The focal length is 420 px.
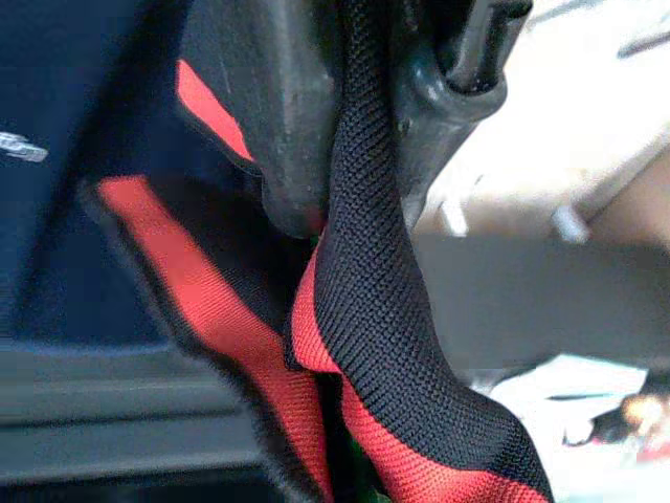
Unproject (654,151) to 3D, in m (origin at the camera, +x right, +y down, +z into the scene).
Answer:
(0.876, -0.295, 1.122)

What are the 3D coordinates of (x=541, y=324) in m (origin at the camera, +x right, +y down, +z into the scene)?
(0.431, 0.136, 0.859)

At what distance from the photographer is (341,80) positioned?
5.4 cm

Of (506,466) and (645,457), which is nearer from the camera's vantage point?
(506,466)

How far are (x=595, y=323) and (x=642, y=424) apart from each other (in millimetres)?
336

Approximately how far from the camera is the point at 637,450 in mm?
1026

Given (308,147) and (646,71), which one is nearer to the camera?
(308,147)

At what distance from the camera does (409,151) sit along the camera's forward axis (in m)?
0.066

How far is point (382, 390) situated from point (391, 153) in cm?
3.3

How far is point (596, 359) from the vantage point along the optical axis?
834 millimetres

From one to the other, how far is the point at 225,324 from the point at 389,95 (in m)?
0.052

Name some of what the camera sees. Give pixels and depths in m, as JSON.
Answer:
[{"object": "red-lined collar", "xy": [367, 346], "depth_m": 0.056}]

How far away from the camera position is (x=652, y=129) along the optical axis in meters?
1.059

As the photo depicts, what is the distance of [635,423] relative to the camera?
99.7cm

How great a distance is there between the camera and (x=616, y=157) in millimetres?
1123

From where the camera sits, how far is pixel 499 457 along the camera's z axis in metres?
0.061

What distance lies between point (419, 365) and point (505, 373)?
0.817 metres
